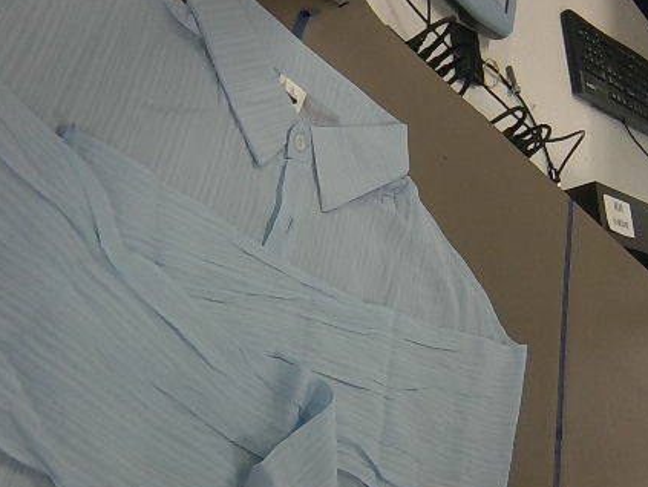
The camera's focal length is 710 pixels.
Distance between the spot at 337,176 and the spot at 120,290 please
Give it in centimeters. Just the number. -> 20.8
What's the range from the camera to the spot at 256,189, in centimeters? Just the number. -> 48.0
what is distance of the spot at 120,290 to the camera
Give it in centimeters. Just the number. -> 38.7
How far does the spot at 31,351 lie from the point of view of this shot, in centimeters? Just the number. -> 34.4
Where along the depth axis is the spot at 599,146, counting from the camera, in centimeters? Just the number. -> 115.5
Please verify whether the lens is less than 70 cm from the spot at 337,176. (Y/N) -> Y
